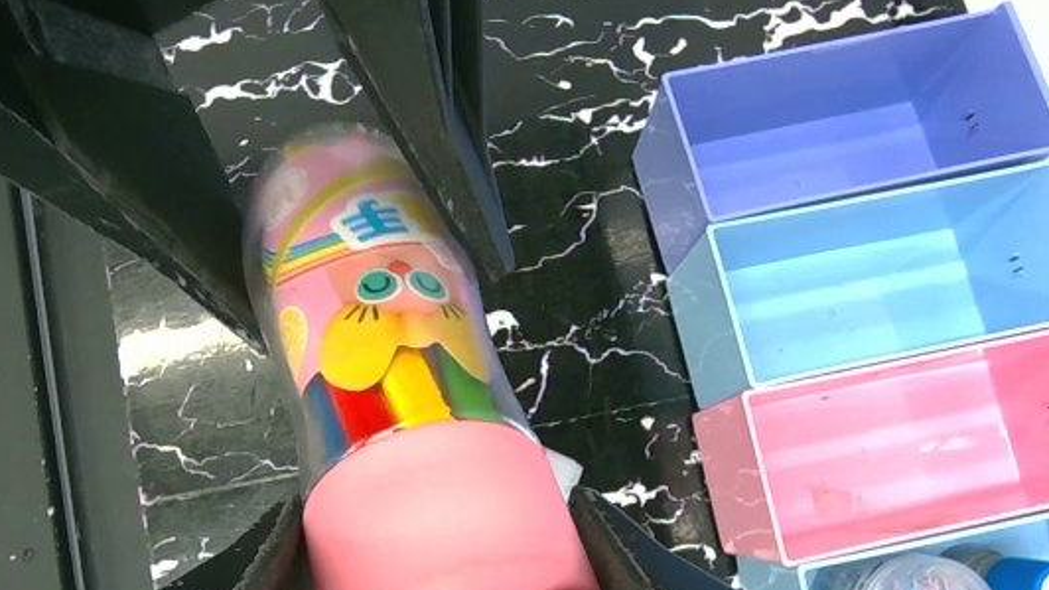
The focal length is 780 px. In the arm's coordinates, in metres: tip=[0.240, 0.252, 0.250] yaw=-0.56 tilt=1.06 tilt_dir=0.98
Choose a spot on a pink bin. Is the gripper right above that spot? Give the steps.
Pink bin: at (927, 446)
Going straight down, the gripper lands at: (450, 507)
Error right in the picture ~ 0.252 m
Error up in the picture ~ 0.041 m
Picture right, in the arm's axes = (cos(yaw), sin(yaw)) = (cos(-0.56), sin(-0.56)) = (0.847, -0.531)
Picture up, in the arm's axes = (-sin(yaw), cos(yaw)) = (0.531, 0.847)
Move = error right * picture right + error up * picture up = 0.252 * (0.847, -0.531) + 0.041 * (0.531, 0.847) = (0.235, -0.099) m
Goal = tip + move = (0.240, 0.252) + (0.235, -0.099) = (0.475, 0.153) m
Distance to move = sqrt(0.235**2 + (-0.099)**2) = 0.255 m
Lined up (within 0.02 m)? 0.255 >= 0.02, so no
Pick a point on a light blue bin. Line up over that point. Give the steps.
Light blue bin: at (892, 275)
Going straight down, the gripper lands at: (450, 507)
Error right in the picture ~ 0.241 m
Error up in the picture ~ 0.133 m
Picture right, in the arm's axes = (cos(yaw), sin(yaw)) = (cos(-0.56), sin(-0.56)) = (0.847, -0.531)
Picture up, in the arm's axes = (-sin(yaw), cos(yaw)) = (0.531, 0.847)
Move = error right * picture right + error up * picture up = 0.241 * (0.847, -0.531) + 0.133 * (0.531, 0.847) = (0.275, -0.015) m
Goal = tip + move = (0.240, 0.252) + (0.275, -0.015) = (0.515, 0.237) m
Distance to move = sqrt(0.275**2 + (-0.015)**2) = 0.275 m
Lined up to begin with (within 0.02 m)? 0.275 >= 0.02, so no
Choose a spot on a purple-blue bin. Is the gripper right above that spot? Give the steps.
Purple-blue bin: at (931, 101)
Going straight down, the gripper lands at: (450, 507)
Error right in the picture ~ 0.264 m
Error up in the picture ~ 0.223 m
Picture right, in the arm's axes = (cos(yaw), sin(yaw)) = (cos(-0.56), sin(-0.56)) = (0.847, -0.531)
Picture up, in the arm's axes = (-sin(yaw), cos(yaw)) = (0.531, 0.847)
Move = error right * picture right + error up * picture up = 0.264 * (0.847, -0.531) + 0.223 * (0.531, 0.847) = (0.342, 0.049) m
Goal = tip + move = (0.240, 0.252) + (0.342, 0.049) = (0.582, 0.301) m
Distance to move = sqrt(0.342**2 + 0.049**2) = 0.345 m
Lined up (within 0.02 m)? 0.345 >= 0.02, so no
